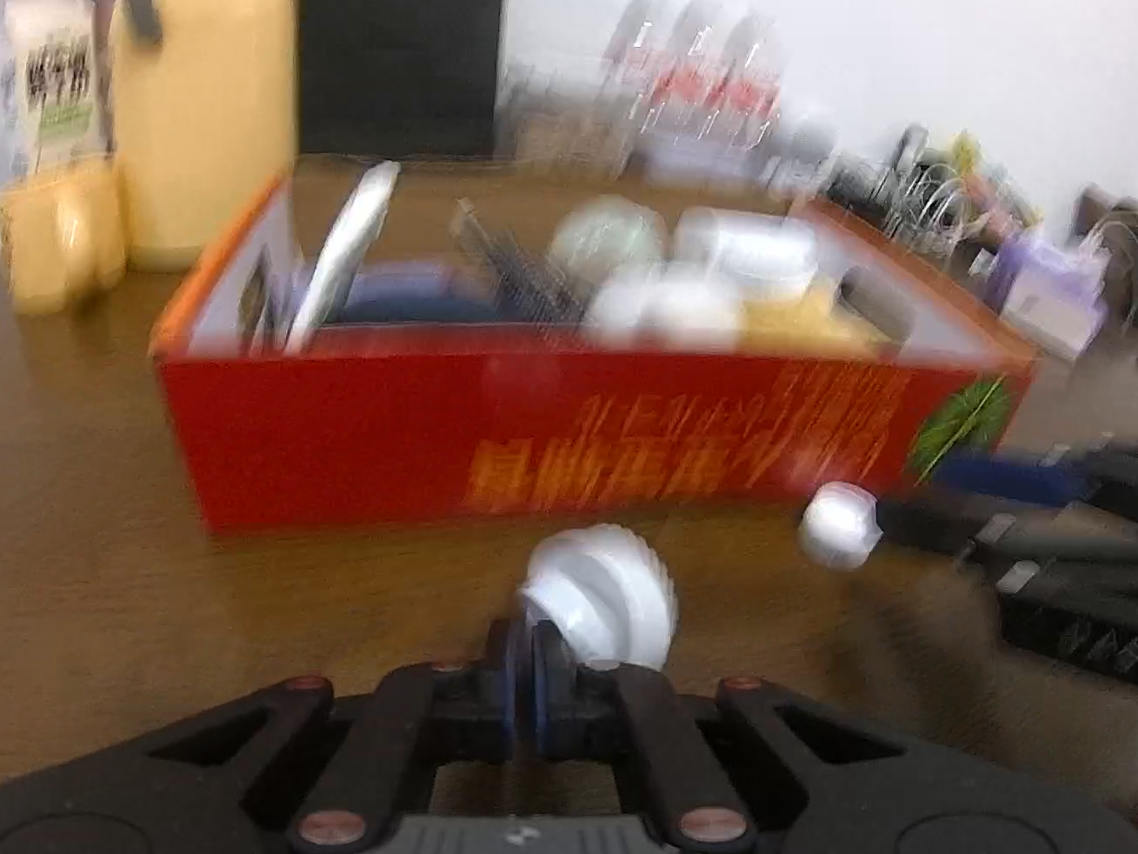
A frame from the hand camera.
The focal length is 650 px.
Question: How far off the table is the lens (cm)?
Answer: 14.6 centimetres

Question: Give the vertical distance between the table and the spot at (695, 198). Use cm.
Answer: 5.9 centimetres

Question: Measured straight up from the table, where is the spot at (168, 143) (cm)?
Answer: 8.6 centimetres

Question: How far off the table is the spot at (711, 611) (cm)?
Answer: 0.0 centimetres

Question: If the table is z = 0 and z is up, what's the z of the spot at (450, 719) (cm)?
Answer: 5.9 centimetres

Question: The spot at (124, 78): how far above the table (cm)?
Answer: 13.7 centimetres

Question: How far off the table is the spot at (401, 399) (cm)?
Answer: 5.5 centimetres

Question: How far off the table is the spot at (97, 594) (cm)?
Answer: 0.0 centimetres

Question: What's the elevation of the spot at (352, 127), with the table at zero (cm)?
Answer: 6.3 centimetres

